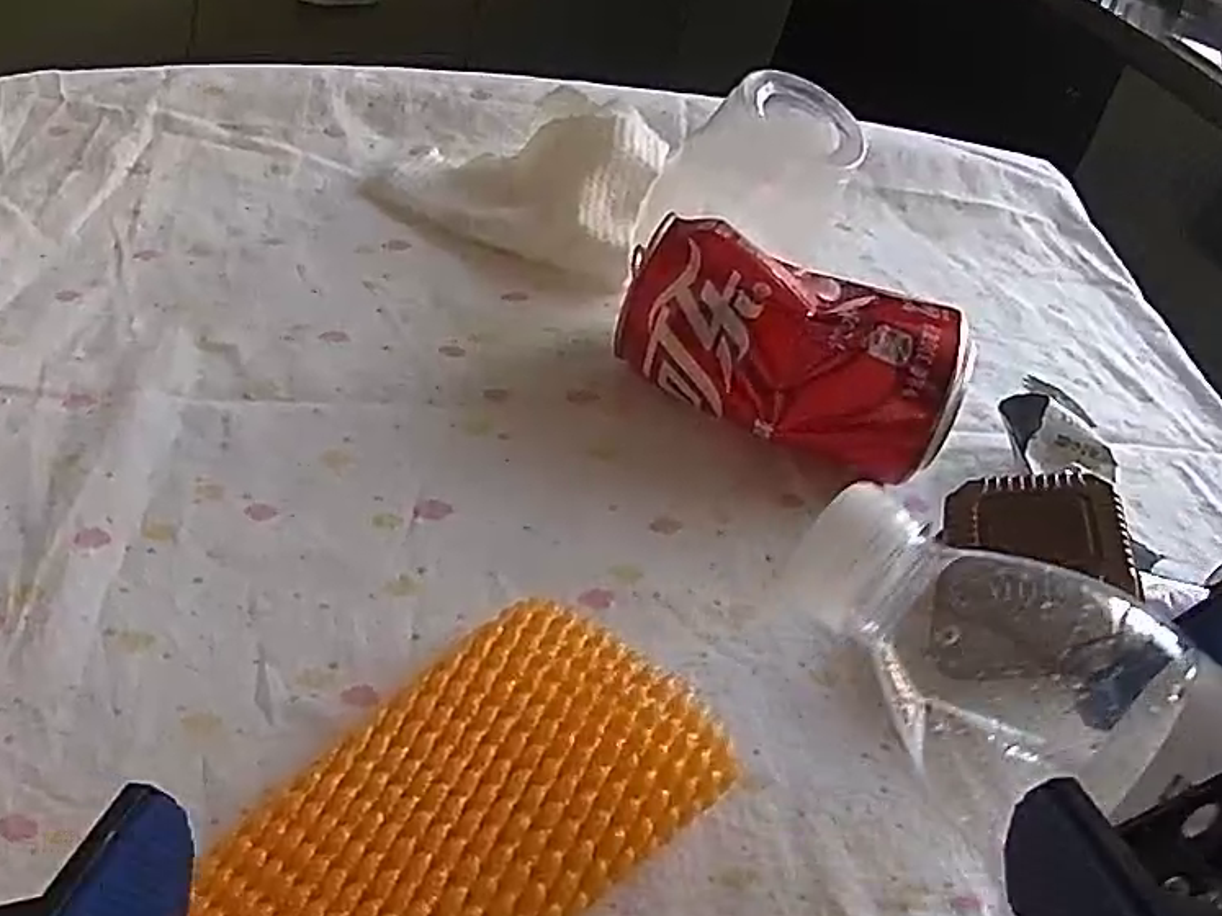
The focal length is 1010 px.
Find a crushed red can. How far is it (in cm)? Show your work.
Position in the image: (844, 370)
Edges: (629, 288), (957, 411)
Apparent size = sqrt((957 - 629)^2 + (411 - 288)^2) = 350 px
True size: about 11.1 cm
Depth = focal length * true size / apparent size = 1010 * 11.1 / 350 = 32.0 cm
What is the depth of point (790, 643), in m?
0.28
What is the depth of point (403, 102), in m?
0.43
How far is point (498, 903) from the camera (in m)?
0.19
